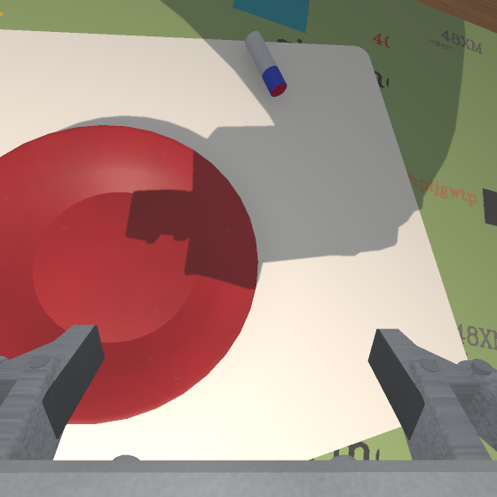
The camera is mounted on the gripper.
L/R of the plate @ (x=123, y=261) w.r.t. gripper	left
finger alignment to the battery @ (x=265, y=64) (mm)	right: 20 and up: 109
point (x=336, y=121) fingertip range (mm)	213
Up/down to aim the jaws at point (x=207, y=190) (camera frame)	up
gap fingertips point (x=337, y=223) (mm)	147
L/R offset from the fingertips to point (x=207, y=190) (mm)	left: 21
